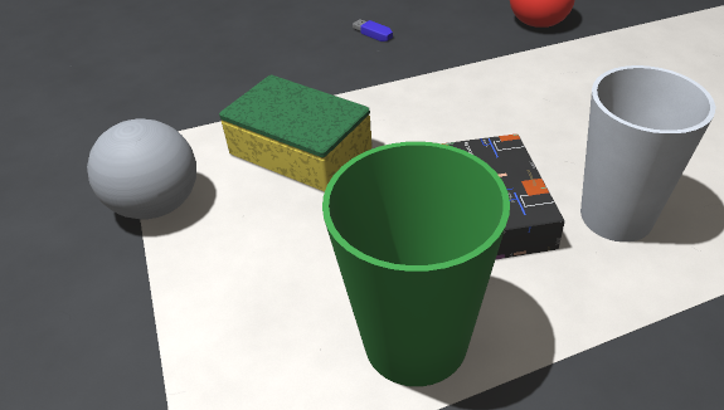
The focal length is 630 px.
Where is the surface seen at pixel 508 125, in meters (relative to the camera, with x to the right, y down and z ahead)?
(0.119, -0.065, 0.504)

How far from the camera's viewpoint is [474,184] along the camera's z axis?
31.0 cm

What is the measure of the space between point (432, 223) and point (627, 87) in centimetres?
16.1

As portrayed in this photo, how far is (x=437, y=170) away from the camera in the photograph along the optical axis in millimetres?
320

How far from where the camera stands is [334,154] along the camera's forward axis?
44.2 cm

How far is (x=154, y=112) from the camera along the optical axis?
0.543 metres

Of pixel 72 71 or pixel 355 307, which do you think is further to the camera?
pixel 72 71

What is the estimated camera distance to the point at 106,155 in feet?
1.331

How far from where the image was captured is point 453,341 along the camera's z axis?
1.024 feet

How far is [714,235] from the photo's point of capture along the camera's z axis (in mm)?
404

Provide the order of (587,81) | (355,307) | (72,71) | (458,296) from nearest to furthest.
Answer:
(458,296), (355,307), (587,81), (72,71)

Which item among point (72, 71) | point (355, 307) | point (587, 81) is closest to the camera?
point (355, 307)

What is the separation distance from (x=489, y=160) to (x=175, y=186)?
0.208m

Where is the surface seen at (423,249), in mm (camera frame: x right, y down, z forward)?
(35, 25, 355)

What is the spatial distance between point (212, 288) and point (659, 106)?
0.998 feet

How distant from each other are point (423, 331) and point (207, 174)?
0.816 ft

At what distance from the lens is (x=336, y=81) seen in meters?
0.564

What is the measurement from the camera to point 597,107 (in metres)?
0.353

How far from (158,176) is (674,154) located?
0.311m

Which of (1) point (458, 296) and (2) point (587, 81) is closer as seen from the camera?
(1) point (458, 296)

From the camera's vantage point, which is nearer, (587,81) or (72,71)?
(587,81)

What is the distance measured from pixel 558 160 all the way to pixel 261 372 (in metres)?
0.266

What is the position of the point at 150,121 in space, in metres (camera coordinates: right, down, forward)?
(-0.137, -0.055, 0.425)
